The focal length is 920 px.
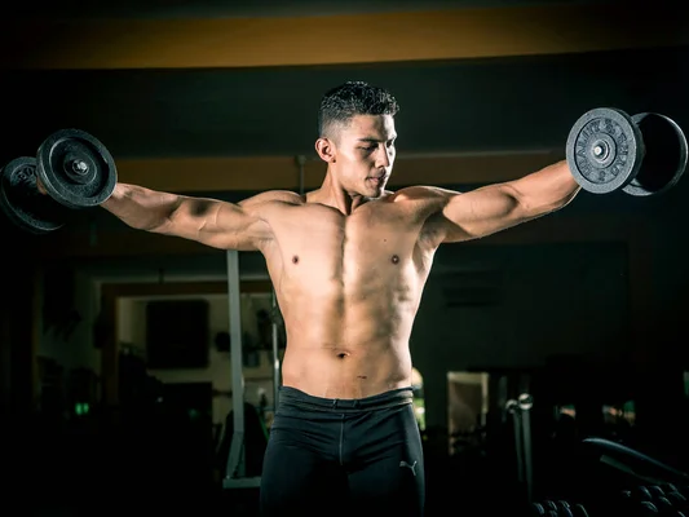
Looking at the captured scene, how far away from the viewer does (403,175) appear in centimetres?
783

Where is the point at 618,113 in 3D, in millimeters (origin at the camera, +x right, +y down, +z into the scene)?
(653, -346, 2202)

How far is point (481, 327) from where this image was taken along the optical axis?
584 inches

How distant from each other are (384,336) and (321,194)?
17.8 inches

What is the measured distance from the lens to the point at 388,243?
2.39m

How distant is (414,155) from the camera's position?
786 centimetres

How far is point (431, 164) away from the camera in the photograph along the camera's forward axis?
787 centimetres

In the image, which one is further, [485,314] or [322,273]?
[485,314]

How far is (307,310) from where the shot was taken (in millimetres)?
2361

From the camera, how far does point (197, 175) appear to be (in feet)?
25.7

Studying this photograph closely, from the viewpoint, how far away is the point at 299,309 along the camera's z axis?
237cm

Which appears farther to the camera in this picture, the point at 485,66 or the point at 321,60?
the point at 485,66

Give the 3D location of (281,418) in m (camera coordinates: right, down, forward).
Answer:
(-0.16, 0.40, 2.30)

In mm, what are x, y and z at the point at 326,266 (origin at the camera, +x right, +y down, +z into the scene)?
(-46, 22, 2367)

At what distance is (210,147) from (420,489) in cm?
562

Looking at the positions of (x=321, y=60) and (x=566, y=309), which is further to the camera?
(x=566, y=309)

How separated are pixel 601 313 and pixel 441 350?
2558mm

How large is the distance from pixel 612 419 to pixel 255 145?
6.89 meters

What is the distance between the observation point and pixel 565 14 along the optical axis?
491 centimetres

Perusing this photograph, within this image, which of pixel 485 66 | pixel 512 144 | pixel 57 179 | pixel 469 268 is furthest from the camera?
pixel 469 268

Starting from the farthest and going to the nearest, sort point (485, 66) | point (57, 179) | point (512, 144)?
1. point (512, 144)
2. point (485, 66)
3. point (57, 179)

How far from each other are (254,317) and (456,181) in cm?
921

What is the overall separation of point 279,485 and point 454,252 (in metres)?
10.2
